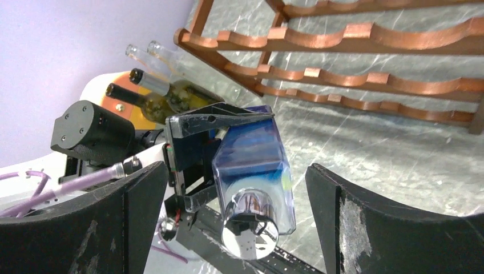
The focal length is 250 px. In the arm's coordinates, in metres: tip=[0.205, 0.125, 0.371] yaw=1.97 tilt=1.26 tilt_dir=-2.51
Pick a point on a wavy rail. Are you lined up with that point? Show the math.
Wavy rail: pixel (463, 89)
Going straight down, the gripper lands at: (284, 178)
Error right in the image: about 0.140 m
Error up in the image: about 0.100 m
Image right, in the arm's axes = (cos(yaw), sin(yaw)) = (cos(1.97), sin(1.97)) = (-0.389, 0.921)
Image up, in the arm's axes = (-sin(yaw), cos(yaw)) = (-0.921, -0.389)
Move = error right * image right + error up * image up = 0.140 * (-0.389, 0.921) + 0.100 * (-0.921, -0.389) = (-0.147, 0.090) m
Target = tip + move = (0.205, 0.125) + (-0.147, 0.090) = (0.058, 0.215) m
Distance to move = sqrt((-0.147)^2 + 0.090^2) = 0.172 m
Lined up (within 0.02 m)? 0.172 >= 0.02, so no
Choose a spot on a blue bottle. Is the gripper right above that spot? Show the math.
Blue bottle: pixel (249, 162)
Going straight down, the gripper lands at: (284, 178)
Error right in the image: about -0.024 m
Error up in the image: about 0.012 m
Image right, in the arm's axes = (cos(yaw), sin(yaw)) = (cos(1.97), sin(1.97)) = (-0.389, 0.921)
Image up, in the arm's axes = (-sin(yaw), cos(yaw)) = (-0.921, -0.389)
Move = error right * image right + error up * image up = -0.024 * (-0.389, 0.921) + 0.012 * (-0.921, -0.389) = (-0.002, -0.027) m
Target = tip + move = (0.205, 0.125) + (-0.002, -0.027) = (0.203, 0.098) m
Distance to move = sqrt((-0.002)^2 + (-0.027)^2) = 0.027 m
Lined up (within 0.02 m)? 0.027 >= 0.02, so no
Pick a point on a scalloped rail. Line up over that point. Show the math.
Scalloped rail: pixel (363, 38)
Going straight down, the gripper lands at: (284, 178)
Error right in the image: about 0.066 m
Error up in the image: about 0.132 m
Image right, in the arm's axes = (cos(yaw), sin(yaw)) = (cos(1.97), sin(1.97)) = (-0.389, 0.921)
Image up, in the arm's axes = (-sin(yaw), cos(yaw)) = (-0.921, -0.389)
Move = error right * image right + error up * image up = 0.066 * (-0.389, 0.921) + 0.132 * (-0.921, -0.389) = (-0.147, 0.009) m
Target = tip + move = (0.205, 0.125) + (-0.147, 0.009) = (0.058, 0.134) m
Distance to move = sqrt((-0.147)^2 + 0.009^2) = 0.147 m
Lined up already (within 0.02 m)? 0.147 >= 0.02, so no
